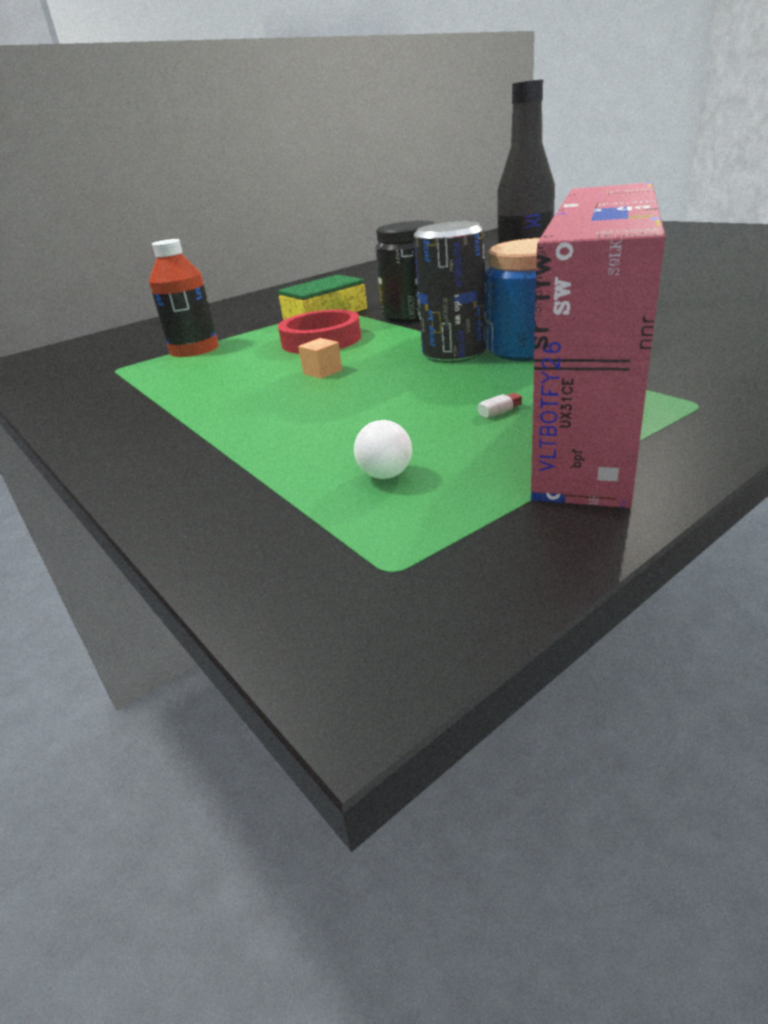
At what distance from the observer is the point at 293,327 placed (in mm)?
747

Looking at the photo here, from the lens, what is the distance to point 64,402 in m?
0.646

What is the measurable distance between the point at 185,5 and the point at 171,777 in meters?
1.750

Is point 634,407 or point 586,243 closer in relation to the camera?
point 586,243

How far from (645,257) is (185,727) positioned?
1092 millimetres

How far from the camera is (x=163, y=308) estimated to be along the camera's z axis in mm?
713

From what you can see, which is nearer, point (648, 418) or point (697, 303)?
point (648, 418)

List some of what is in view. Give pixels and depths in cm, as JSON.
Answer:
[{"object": "sponge", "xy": [324, 296], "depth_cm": 79.3}]

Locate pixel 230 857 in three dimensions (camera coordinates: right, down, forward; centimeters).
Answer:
(-22.6, 50.9, 91.5)

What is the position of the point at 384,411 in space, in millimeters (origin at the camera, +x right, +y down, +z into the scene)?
(0, -87, 536)

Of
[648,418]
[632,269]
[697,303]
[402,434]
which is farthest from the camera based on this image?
[697,303]

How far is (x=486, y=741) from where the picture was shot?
1.038 meters

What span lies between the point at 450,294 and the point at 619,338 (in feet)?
0.962

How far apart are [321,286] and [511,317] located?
32.1 cm

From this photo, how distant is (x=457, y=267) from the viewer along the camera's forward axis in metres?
0.572

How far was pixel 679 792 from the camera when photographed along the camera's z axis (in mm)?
928

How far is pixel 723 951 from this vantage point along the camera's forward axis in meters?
0.752

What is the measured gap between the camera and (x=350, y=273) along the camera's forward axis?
1069 mm
